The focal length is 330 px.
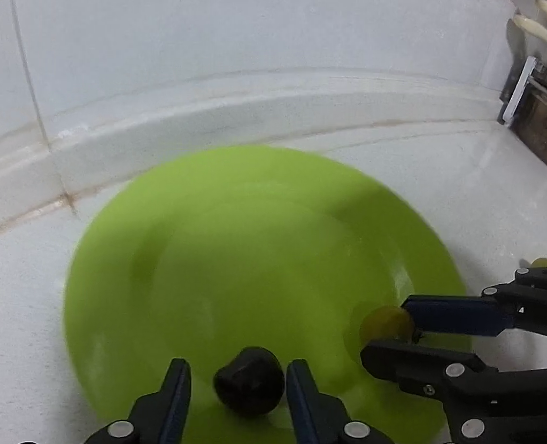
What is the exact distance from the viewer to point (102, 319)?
5.14 inches

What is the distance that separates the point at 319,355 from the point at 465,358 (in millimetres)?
72

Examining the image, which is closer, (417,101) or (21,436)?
(21,436)

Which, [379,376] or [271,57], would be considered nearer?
[379,376]

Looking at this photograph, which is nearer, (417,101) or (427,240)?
(427,240)

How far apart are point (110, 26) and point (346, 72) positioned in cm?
21.8

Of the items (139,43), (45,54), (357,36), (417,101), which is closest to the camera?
(45,54)

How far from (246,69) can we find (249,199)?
11.3 cm

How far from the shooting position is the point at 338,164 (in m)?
0.236

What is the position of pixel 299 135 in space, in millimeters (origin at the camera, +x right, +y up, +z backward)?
(25, 81, -301)

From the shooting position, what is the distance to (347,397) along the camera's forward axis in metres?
0.130

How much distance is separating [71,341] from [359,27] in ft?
1.083

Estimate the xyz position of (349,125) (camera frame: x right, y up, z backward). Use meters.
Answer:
(0.080, 0.103, -0.330)

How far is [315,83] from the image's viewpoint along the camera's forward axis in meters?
0.285

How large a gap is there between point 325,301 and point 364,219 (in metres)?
0.070

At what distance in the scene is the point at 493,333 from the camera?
0.115 m

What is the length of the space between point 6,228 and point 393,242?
0.270m

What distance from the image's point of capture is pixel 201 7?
190mm

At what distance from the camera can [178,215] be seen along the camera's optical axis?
193 millimetres

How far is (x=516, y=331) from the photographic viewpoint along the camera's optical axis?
17.8 centimetres

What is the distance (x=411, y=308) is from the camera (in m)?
0.145

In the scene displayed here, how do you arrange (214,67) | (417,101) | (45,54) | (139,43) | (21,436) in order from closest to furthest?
(21,436) → (45,54) → (139,43) → (214,67) → (417,101)

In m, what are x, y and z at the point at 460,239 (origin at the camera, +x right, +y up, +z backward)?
(0.151, -0.007, -0.235)
